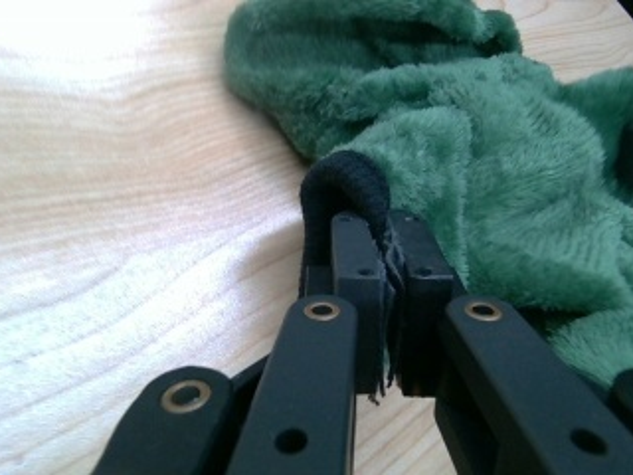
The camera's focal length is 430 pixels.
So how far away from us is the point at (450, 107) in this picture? approx. 13.0 cm
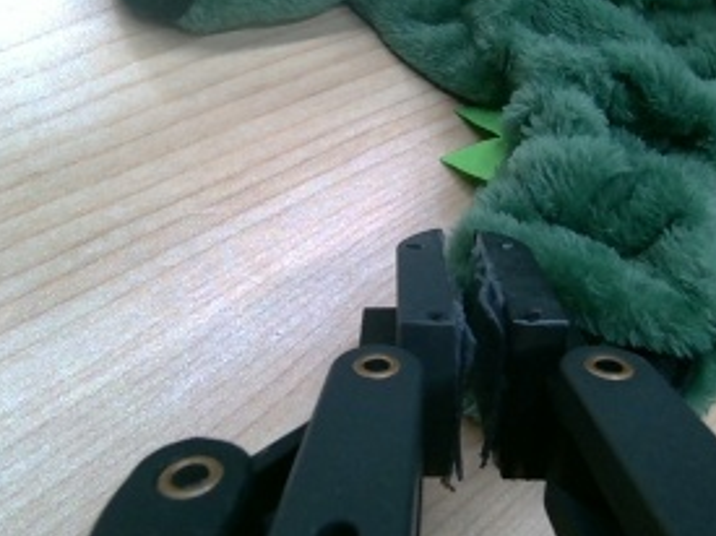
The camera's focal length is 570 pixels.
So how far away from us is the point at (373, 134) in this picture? approx. 13.9 cm
